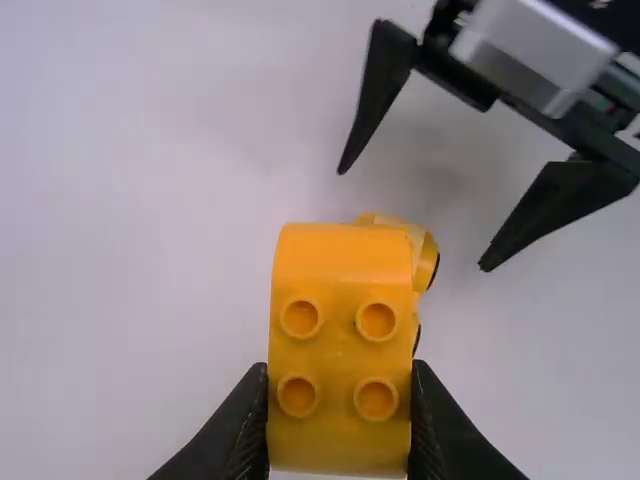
Question: Give the 3D distance separating the spot at pixel (164, 311) and the rounded orange-yellow block at (338, 344). Measure in inches. Answer in a sentence.
Answer: A string stretched from the spot at pixel (164, 311) to the rounded orange-yellow block at (338, 344) would measure 7.8 in.

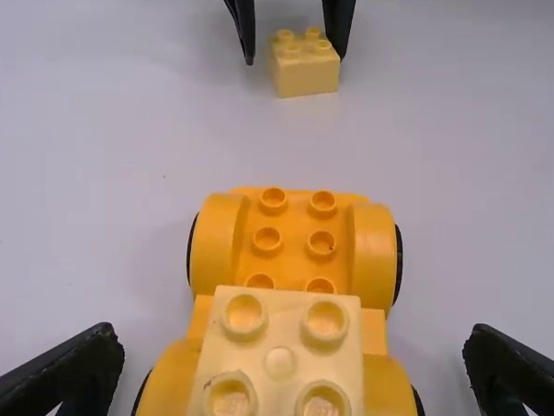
Question: Give the 3D distance separating the top block at (279, 353) and the spot at pixel (495, 119). Measure in inches. Answer in a sentence.
Answer: A string stretched from the top block at (279, 353) to the spot at pixel (495, 119) would measure 6.8 in.

